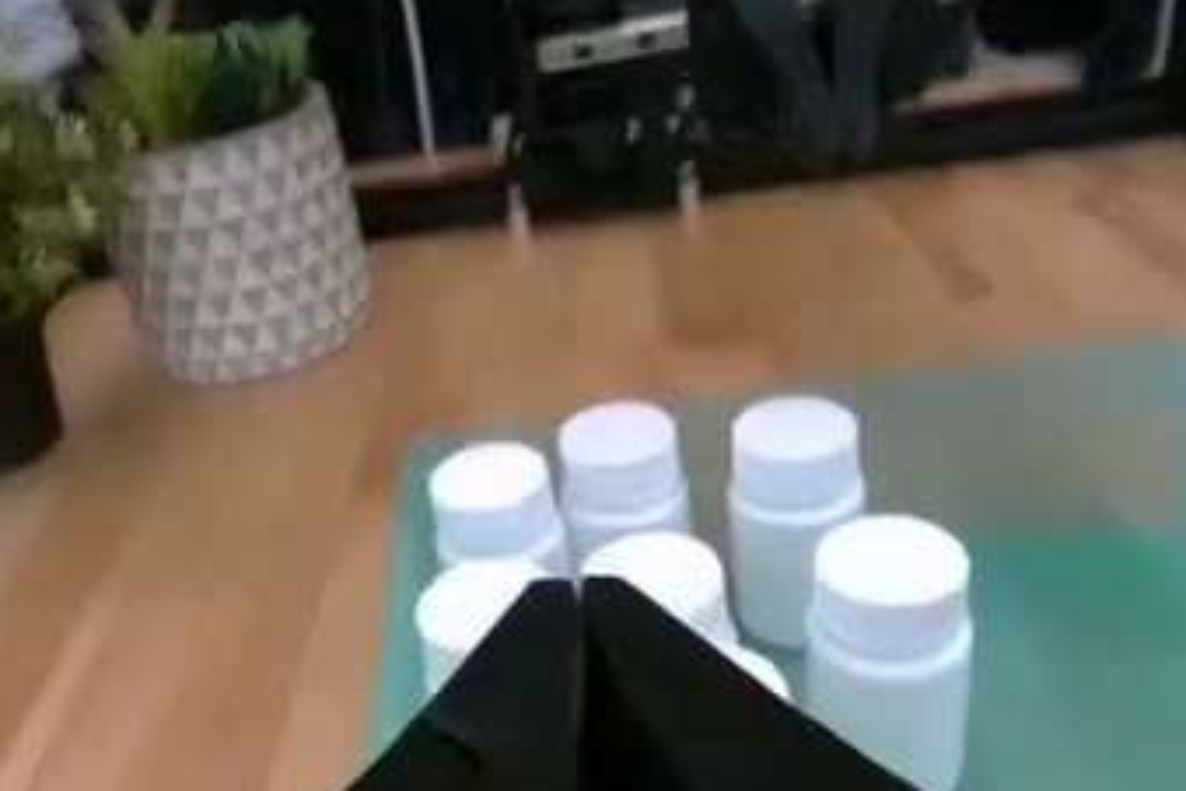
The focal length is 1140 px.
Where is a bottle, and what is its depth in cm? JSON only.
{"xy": [890, 617], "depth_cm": 26.5}
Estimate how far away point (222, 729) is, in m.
0.37
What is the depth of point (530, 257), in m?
0.69
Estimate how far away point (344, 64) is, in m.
1.10
